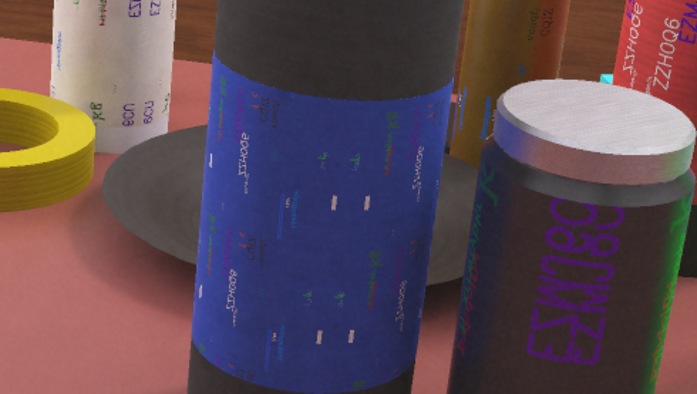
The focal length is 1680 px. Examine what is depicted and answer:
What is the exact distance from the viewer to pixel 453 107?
1.021m

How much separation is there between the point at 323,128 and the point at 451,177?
0.322 metres

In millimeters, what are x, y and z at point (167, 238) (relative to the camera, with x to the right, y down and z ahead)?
(-85, 19, 793)

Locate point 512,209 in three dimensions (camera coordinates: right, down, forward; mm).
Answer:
(58, 5, 590)

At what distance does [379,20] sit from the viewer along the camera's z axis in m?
0.567

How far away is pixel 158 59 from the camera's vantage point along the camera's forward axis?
0.912 metres

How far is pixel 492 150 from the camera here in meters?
0.605

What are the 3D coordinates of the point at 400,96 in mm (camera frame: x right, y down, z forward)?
(18, -35, 582)

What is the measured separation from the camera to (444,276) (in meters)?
0.774

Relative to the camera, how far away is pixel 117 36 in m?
0.893

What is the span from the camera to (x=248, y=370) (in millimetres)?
623

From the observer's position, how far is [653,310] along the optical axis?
0.603m

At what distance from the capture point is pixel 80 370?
700mm
